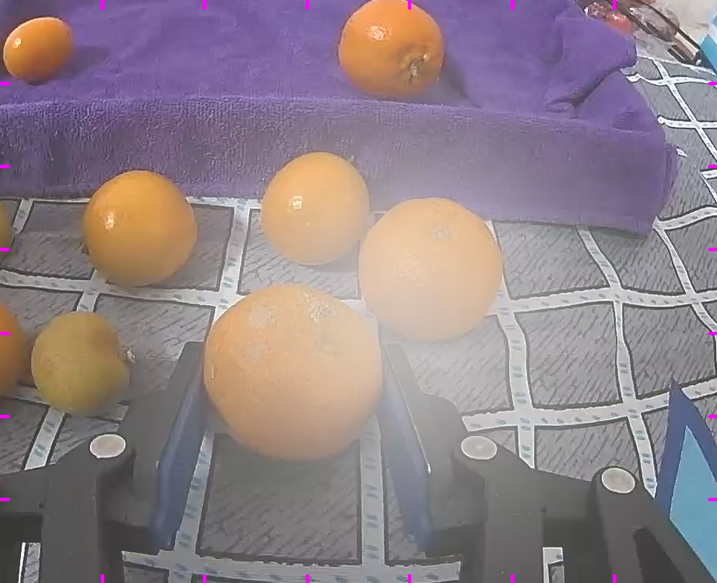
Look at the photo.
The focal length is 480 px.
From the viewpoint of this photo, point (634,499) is 6.7 cm away.
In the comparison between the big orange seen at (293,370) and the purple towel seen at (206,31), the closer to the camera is the big orange.
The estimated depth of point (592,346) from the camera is 13.8 cm.
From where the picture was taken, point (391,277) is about 12.4 cm away.
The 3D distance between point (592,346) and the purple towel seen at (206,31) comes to 22.5 cm.
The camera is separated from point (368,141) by 14.0 cm.
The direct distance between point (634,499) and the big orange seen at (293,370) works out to 7.0 cm.
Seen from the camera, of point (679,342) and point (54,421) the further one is point (679,342).
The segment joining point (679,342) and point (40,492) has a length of 18.3 cm.
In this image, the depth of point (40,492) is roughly 6.3 cm.
